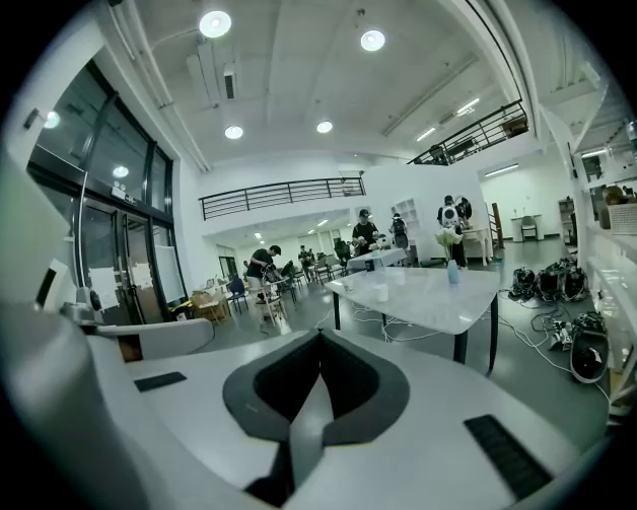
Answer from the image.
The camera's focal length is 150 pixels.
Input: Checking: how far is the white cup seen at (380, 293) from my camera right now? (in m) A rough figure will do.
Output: 0.7 m from the camera.
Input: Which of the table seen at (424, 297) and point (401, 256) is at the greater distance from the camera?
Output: Point (401, 256) is further away.
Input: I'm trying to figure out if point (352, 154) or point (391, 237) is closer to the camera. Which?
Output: I'd say point (391, 237).
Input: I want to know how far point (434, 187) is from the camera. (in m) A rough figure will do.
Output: I'd estimate 3.2 m.
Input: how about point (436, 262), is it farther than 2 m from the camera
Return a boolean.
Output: true
